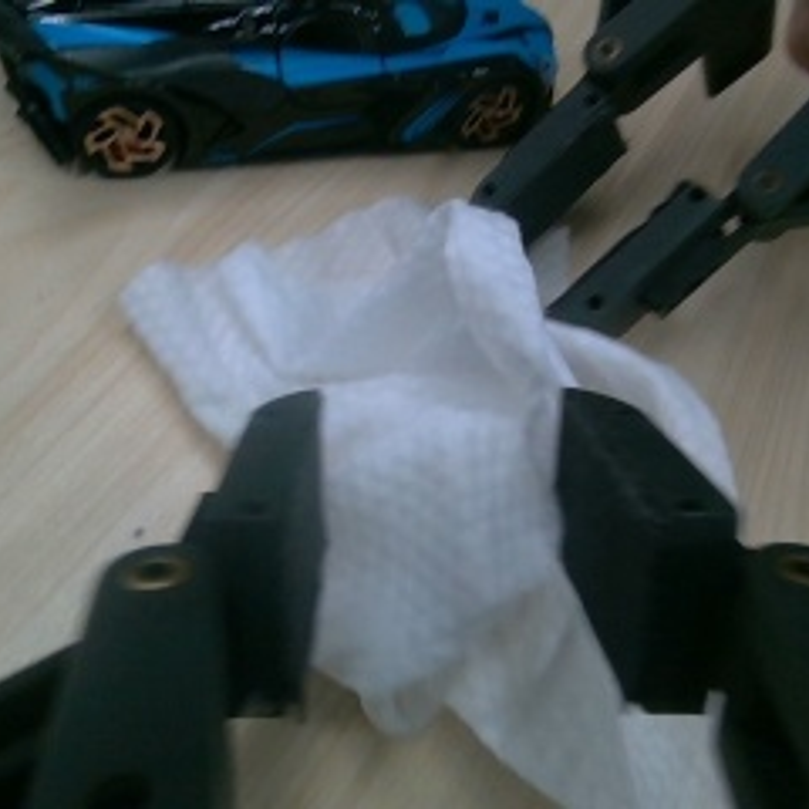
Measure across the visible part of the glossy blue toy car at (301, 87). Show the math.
Real span ~ 12.7 cm
Edge pixels: (8, 87), (551, 87)
Span in pixels = 551 - 8 = 543 px
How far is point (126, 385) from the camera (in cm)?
13.9
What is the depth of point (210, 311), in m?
0.14
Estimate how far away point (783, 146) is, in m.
0.14
